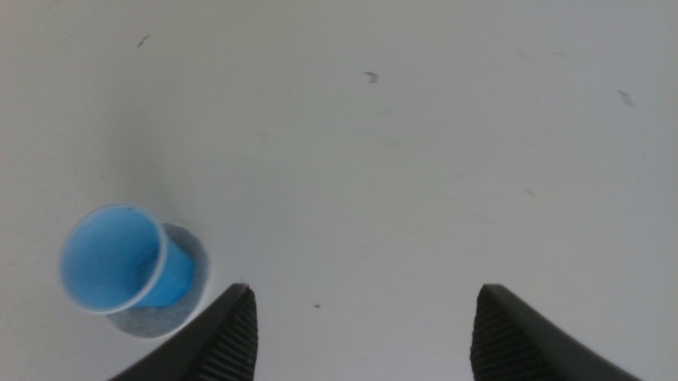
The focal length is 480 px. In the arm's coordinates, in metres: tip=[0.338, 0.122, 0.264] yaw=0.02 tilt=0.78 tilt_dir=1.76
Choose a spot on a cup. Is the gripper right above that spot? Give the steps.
Cup: at (113, 260)
Spot straight below the gripper: (403, 373)
Gap right in the image ≈ -0.206 m
Gap up in the image ≈ 0.073 m
Image right, in the arm's axes = (cos(yaw), sin(yaw)) = (cos(0.02), sin(0.02)) = (1.000, 0.020)
Image up, in the arm's axes = (-sin(yaw), cos(yaw)) = (-0.020, 1.000)
Move = gap right · image right + gap up · image up = -0.206 · (1.000, 0.020) + 0.073 · (-0.020, 1.000) = (-0.207, 0.069) m
New position = tip + move = (0.338, 0.122) + (-0.207, 0.069) = (0.131, 0.191) m
Length of the move = √((-0.207)² + 0.069²) = 0.218 m
Lined up (within 0.02 m)? 0.218 ≥ 0.02, so no
